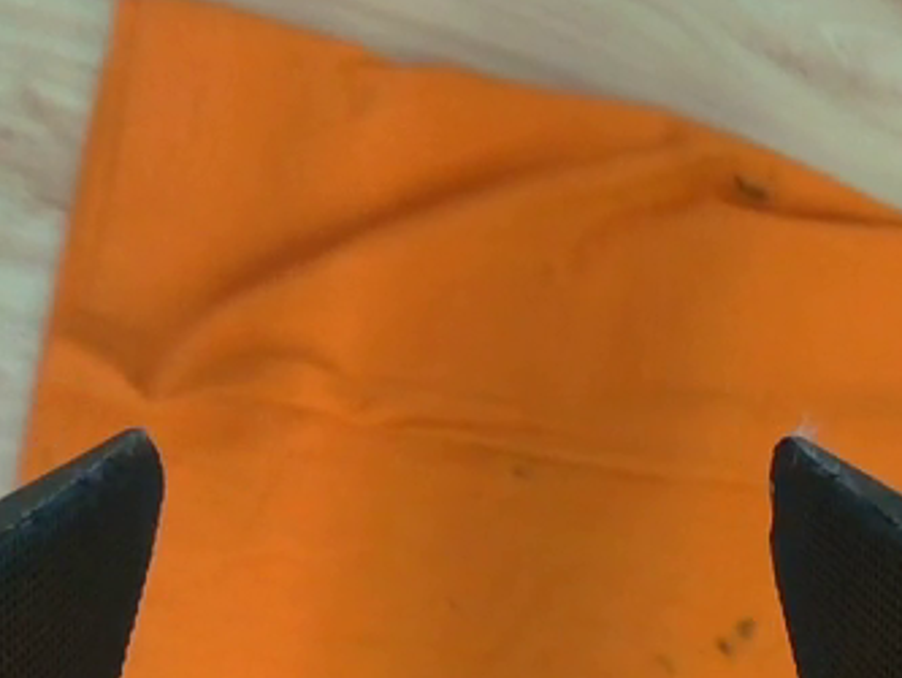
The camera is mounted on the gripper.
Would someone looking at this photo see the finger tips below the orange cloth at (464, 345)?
yes
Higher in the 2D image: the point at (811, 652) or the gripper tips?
the gripper tips
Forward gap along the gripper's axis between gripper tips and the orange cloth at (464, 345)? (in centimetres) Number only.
13.2
